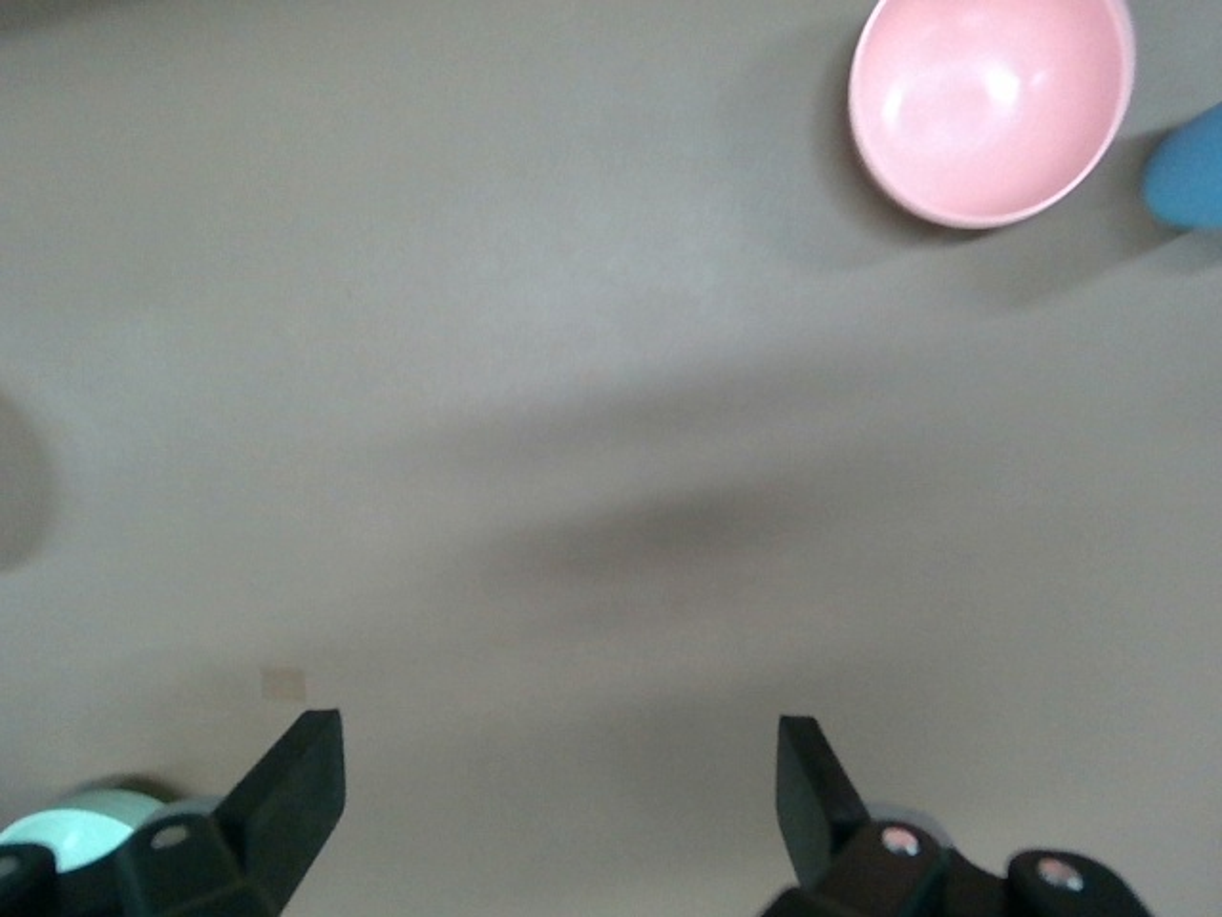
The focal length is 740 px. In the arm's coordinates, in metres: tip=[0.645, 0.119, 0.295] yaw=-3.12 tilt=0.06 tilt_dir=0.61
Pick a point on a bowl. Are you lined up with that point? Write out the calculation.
Bowl: at (986, 104)
Where the gripper would land: (617, 485)
Error right in the image: about 0.205 m
Error up in the image: about 0.215 m
Image right, in the arm's axes = (cos(yaw), sin(yaw)) = (cos(-3.12), sin(-3.12)) = (-1.000, -0.022)
Image up, in the arm's axes = (-sin(yaw), cos(yaw)) = (0.022, -1.000)
Move = error right * image right + error up * image up = 0.205 * (-1.000, -0.022) + 0.215 * (0.022, -1.000) = (-0.200, -0.220) m
New position = tip + move = (0.645, 0.119) + (-0.200, -0.220) = (0.445, -0.101) m
Length of the move = sqrt((-0.200)^2 + (-0.220)^2) = 0.297 m
Lined up (within 0.02 m)? 0.297 >= 0.02, so no
